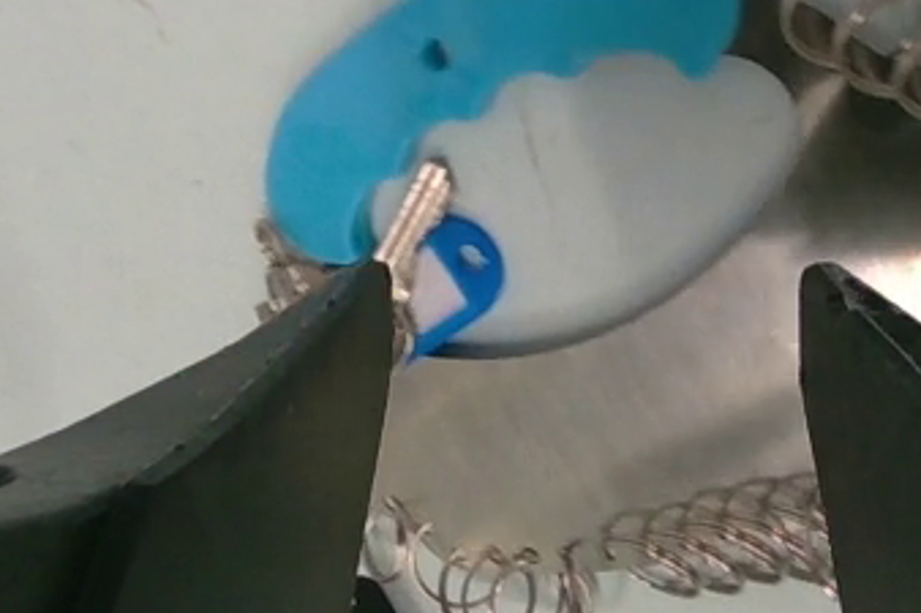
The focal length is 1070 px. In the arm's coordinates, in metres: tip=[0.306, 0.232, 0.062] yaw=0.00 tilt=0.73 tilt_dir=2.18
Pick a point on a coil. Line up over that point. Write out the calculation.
Coil: pixel (906, 34)
Spot straight below the gripper: (719, 185)
Error right in the image ≈ 0.031 m
Error up in the image ≈ 0.029 m
Image right, in the arm's axes = (cos(yaw), sin(yaw)) = (cos(0.00), sin(0.00)) = (1.000, 0.000)
Image up, in the arm's axes = (-sin(yaw), cos(yaw)) = (0.000, 1.000)
Move = error right × image right + error up × image up = 0.031 × (1.000, 0.000) + 0.029 × (0.000, 1.000) = (0.031, 0.029) m
Target = tip + move = (0.306, 0.232) + (0.031, 0.029) = (0.337, 0.261) m
Distance to move = √(0.031² + 0.029²) = 0.042 m
Lined up to begin with (within 0.02 m)? 0.042 ≥ 0.02, so no
